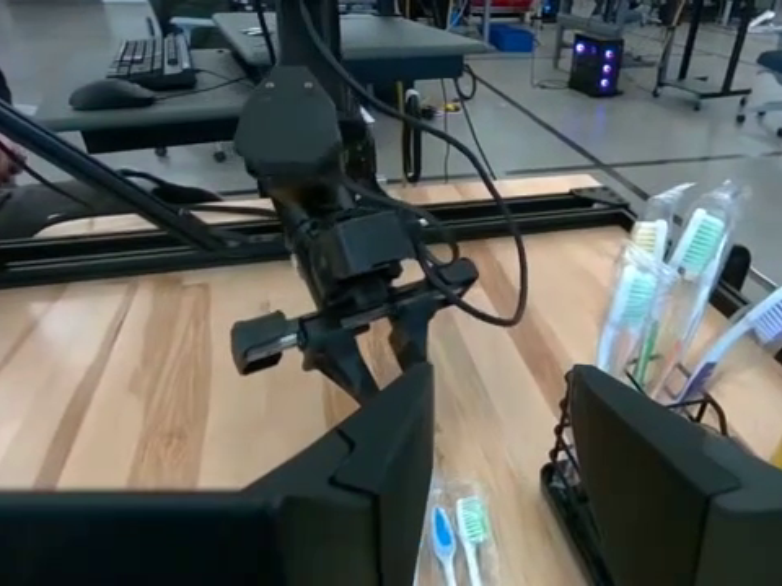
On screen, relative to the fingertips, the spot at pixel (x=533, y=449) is lower.
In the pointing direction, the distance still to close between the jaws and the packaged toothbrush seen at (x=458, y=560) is 13.4 cm.
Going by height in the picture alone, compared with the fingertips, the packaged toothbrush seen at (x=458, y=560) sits lower.
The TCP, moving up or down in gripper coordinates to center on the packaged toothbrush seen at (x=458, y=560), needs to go 19.4 cm down.
